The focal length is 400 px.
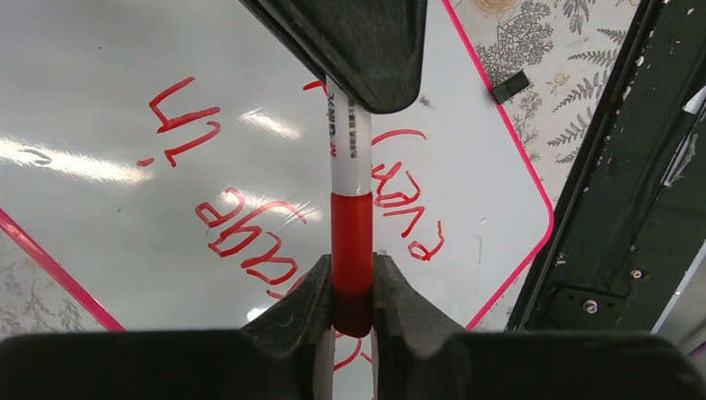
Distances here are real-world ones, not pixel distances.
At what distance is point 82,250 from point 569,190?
14.89 inches

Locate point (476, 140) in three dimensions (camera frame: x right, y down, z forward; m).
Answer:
(0.096, -0.046, 0.309)

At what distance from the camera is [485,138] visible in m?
0.313

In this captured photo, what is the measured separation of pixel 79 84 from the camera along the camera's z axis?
201 millimetres

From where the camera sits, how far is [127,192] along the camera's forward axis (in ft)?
0.688

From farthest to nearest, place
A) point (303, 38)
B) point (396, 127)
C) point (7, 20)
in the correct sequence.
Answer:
1. point (396, 127)
2. point (7, 20)
3. point (303, 38)

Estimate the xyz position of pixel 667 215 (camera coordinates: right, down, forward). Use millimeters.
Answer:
(291, 14, 360)

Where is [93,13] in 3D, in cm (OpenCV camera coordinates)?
(-12.8, -9.2, 20.3)

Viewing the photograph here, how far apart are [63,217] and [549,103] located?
0.354 meters

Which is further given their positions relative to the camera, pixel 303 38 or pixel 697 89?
pixel 697 89

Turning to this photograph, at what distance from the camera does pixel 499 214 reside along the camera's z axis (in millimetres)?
321

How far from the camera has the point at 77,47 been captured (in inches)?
7.89

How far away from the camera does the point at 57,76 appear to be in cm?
19.7

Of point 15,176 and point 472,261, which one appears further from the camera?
point 472,261

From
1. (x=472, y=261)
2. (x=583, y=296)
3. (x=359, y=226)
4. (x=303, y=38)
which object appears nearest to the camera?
(x=303, y=38)

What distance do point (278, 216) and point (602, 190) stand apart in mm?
302

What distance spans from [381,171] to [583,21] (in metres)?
0.206

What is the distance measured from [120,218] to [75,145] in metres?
0.041

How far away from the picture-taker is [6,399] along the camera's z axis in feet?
0.102

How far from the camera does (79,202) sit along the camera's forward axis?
20.1 centimetres

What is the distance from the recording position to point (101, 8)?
0.205 meters

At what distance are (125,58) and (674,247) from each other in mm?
469

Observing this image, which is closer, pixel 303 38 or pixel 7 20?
pixel 303 38
